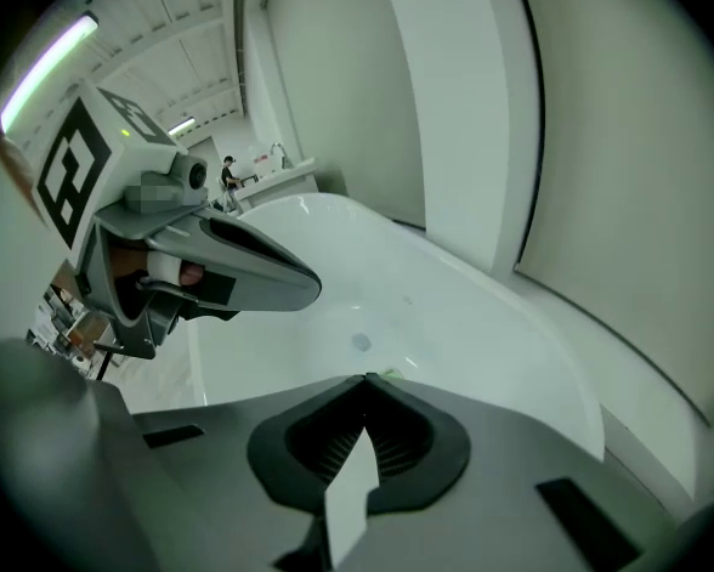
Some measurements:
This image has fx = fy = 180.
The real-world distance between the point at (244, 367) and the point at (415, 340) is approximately 69.7cm.
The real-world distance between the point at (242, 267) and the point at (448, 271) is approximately 40.6cm.
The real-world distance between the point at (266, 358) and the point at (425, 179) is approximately 88.1cm.
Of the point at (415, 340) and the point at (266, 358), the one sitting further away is the point at (266, 358).
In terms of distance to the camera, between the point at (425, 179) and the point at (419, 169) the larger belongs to the point at (419, 169).
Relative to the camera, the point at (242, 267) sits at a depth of 8.7cm.
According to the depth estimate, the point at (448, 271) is 39.0cm from the camera.
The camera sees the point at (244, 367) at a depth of 66.5cm.
